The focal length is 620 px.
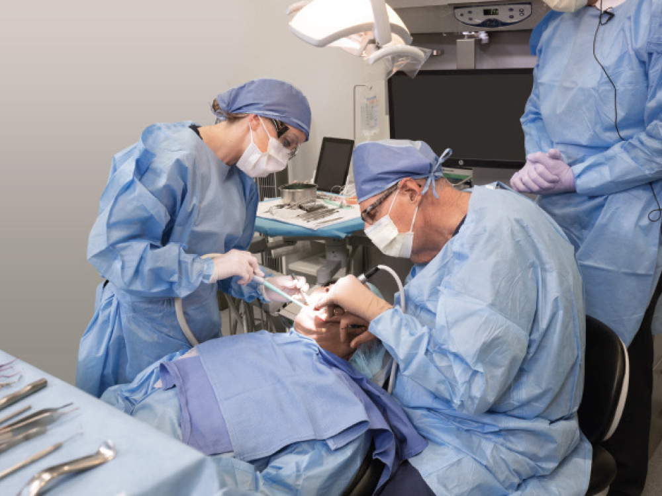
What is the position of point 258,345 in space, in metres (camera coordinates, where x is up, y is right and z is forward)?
(-0.24, -0.18, 1.51)

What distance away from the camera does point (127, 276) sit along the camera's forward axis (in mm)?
1583

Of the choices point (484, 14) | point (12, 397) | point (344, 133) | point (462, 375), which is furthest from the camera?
point (344, 133)

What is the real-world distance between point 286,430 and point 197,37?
251cm

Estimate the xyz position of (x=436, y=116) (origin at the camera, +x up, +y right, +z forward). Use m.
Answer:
(0.59, 0.47, 2.80)

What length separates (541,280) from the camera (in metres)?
1.29

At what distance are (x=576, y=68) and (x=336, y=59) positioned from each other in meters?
1.77

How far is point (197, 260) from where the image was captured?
5.42 feet

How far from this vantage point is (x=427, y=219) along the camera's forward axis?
60.3 inches

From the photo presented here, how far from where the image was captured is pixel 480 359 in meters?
1.22

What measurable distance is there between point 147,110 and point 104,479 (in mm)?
2528

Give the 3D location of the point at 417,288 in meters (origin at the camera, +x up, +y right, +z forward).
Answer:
(-0.10, 0.21, 1.49)

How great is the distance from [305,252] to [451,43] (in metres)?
1.26

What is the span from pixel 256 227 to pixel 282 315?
664mm

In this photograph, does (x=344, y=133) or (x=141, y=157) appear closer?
(x=141, y=157)

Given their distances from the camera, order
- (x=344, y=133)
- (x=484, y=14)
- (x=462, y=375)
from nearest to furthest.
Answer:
(x=462, y=375)
(x=484, y=14)
(x=344, y=133)

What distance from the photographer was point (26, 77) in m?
2.62

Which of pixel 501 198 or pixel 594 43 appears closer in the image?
pixel 501 198

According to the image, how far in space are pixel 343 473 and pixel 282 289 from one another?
0.78 metres

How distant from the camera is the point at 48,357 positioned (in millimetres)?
2832

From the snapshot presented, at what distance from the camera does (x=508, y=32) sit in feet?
9.20

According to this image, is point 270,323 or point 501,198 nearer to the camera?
point 501,198

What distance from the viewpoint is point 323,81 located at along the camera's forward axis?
11.4 ft
